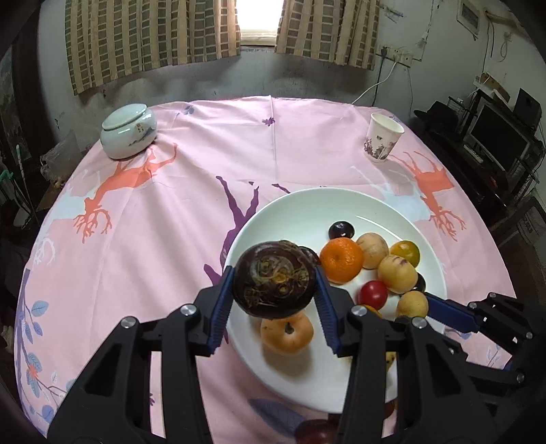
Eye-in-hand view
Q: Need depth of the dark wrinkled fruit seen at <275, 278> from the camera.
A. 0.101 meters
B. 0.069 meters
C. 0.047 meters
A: A
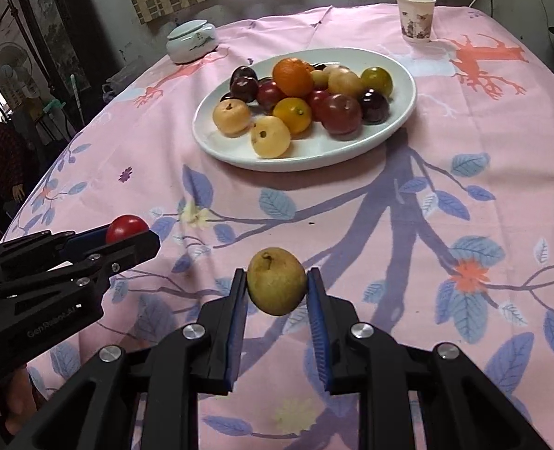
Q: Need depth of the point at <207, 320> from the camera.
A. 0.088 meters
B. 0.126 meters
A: A
